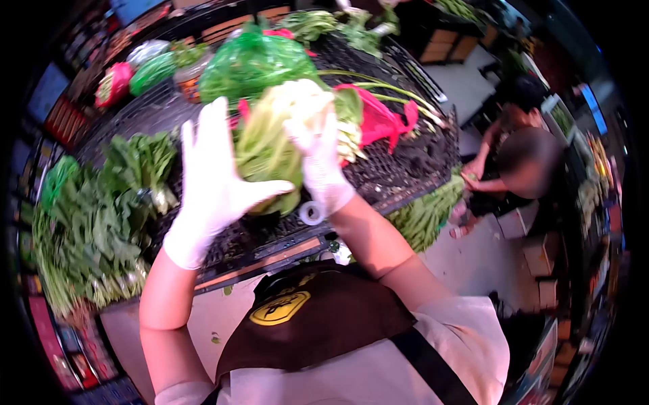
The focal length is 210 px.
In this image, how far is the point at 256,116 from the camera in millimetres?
200

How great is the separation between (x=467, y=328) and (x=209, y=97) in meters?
0.662

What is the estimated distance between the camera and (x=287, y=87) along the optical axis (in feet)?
0.610

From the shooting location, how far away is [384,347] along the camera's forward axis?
15.7 centimetres

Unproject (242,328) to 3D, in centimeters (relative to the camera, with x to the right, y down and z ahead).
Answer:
(-10.3, 16.4, 22.0)

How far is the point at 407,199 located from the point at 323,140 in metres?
0.478

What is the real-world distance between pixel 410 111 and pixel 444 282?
51.41 inches

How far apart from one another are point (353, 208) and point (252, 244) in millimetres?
369

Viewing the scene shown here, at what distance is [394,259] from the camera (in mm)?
296

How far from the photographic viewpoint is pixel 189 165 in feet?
0.698

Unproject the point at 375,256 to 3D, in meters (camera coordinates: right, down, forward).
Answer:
(0.080, 0.081, 0.295)

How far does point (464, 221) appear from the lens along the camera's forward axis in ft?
4.839

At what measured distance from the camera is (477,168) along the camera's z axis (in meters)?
0.860

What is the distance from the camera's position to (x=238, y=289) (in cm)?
119.8

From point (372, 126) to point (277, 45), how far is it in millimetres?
382

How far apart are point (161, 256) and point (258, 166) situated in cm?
16.5

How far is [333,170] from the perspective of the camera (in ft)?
0.860

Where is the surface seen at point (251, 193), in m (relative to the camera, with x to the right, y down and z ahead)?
(-0.075, -0.010, 0.218)
